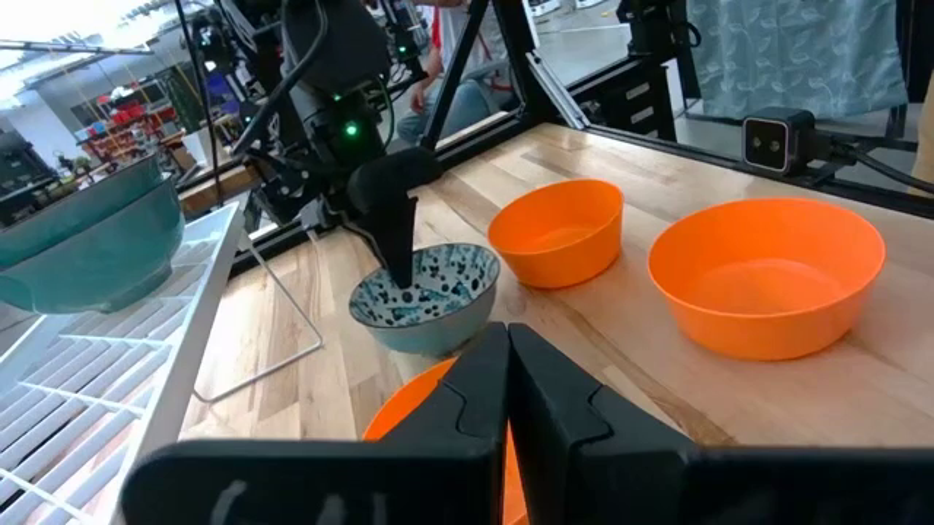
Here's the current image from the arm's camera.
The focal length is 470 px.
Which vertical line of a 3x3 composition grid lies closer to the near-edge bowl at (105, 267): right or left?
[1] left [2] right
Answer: 1
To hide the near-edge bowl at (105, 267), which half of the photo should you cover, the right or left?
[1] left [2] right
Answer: 1
